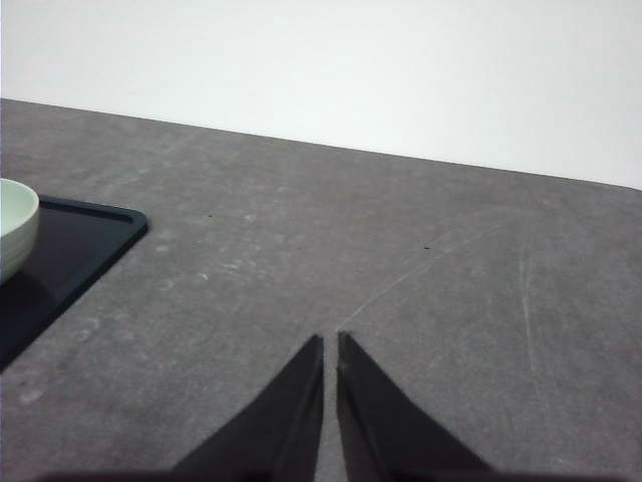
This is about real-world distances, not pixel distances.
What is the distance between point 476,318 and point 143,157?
0.454 m

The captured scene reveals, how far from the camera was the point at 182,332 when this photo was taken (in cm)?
31.6

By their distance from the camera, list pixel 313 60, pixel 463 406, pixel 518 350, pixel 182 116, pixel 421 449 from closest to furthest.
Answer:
pixel 421 449
pixel 463 406
pixel 518 350
pixel 313 60
pixel 182 116

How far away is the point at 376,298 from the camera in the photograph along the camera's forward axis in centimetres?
37.8

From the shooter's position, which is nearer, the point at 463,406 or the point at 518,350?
the point at 463,406

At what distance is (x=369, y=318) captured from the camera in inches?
13.93

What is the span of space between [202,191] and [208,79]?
25.8 cm

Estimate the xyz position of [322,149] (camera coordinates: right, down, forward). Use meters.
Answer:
(-0.011, -0.140, 0.700)

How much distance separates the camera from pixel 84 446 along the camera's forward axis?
0.774ft

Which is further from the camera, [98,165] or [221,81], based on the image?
[221,81]

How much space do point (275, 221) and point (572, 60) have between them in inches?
18.98

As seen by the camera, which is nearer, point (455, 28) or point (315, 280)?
point (315, 280)

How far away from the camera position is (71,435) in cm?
24.0

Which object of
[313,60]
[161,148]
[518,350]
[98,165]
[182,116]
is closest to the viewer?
[518,350]

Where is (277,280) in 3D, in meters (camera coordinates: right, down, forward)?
(-0.044, 0.035, 0.384)

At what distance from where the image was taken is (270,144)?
27.19 inches

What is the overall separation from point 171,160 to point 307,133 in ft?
0.729

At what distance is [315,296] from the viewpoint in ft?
1.216

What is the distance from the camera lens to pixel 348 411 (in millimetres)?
96

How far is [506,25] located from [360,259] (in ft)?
1.379

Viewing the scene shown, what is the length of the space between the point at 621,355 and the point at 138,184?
494 mm

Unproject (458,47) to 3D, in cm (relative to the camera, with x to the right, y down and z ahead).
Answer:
(18.1, -26.9, 63.9)

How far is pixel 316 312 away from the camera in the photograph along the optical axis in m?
0.352
